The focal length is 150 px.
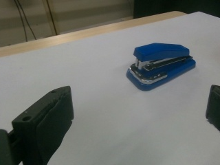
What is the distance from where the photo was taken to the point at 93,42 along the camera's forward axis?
0.357 metres

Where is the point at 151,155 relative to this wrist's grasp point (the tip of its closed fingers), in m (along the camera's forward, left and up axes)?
(0.047, -0.025, -0.072)

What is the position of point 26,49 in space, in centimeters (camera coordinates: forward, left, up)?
(38.2, 20.1, 8.1)

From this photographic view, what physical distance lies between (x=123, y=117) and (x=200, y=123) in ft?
0.329

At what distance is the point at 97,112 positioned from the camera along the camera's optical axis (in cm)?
20.4

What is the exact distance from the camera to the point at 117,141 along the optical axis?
173 mm

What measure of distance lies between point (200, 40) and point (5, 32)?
1307 mm

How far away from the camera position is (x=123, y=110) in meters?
0.206

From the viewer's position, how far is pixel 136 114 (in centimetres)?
20.0

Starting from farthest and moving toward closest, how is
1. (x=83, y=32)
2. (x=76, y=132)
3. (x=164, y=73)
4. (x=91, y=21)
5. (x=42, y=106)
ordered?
(x=91, y=21) → (x=83, y=32) → (x=164, y=73) → (x=76, y=132) → (x=42, y=106)

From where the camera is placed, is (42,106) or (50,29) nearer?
(42,106)

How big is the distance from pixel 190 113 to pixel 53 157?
177mm

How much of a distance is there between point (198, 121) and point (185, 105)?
2.9cm

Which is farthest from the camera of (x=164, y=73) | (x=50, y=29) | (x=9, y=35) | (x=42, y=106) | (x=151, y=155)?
(x=50, y=29)

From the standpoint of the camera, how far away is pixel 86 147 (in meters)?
0.170

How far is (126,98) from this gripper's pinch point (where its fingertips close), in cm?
11.1

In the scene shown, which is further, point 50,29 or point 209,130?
point 50,29

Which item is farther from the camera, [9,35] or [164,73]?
[9,35]

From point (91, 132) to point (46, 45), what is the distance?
0.295 m

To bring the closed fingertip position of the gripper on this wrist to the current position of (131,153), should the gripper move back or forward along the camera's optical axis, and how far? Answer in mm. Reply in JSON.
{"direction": "forward", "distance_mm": 50}

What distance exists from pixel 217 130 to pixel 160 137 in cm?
7.4

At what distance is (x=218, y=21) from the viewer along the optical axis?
449 mm

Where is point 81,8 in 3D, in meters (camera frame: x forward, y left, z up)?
(1.415, 0.262, 0.695)

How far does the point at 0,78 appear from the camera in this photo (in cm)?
26.7

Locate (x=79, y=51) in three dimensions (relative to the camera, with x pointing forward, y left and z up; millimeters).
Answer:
(328, 63, 67)

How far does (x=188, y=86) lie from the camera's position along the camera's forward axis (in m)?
0.234

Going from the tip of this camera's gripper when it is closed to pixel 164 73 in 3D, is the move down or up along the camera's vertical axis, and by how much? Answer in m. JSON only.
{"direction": "up", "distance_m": 0.023}
